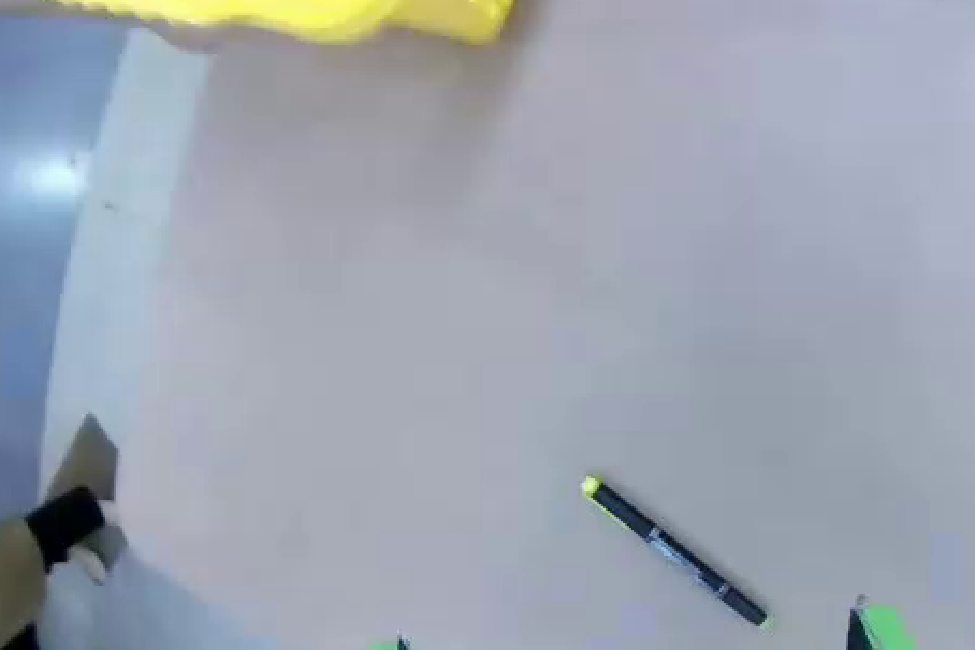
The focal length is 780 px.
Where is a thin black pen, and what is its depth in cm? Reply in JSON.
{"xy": [673, 552], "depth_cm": 42.9}
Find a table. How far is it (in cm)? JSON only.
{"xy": [542, 269], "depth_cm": 42.4}
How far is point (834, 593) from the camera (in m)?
0.424
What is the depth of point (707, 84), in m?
0.385
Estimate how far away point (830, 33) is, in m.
0.365
